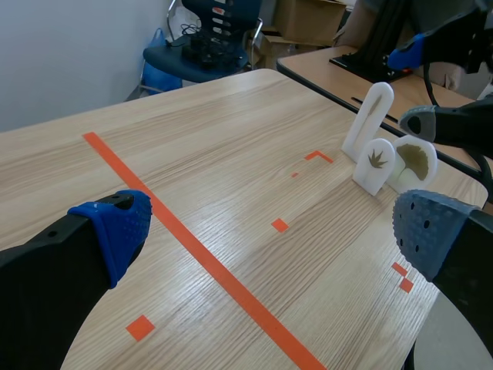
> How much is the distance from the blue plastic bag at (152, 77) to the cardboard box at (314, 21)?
about 111.2 cm
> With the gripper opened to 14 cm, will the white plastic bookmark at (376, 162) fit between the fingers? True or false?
true
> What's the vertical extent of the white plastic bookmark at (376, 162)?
about 8.2 cm
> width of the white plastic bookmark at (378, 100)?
about 4.4 cm
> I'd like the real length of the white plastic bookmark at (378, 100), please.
about 14.4 cm
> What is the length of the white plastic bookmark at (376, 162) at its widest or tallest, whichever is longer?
about 9.0 cm
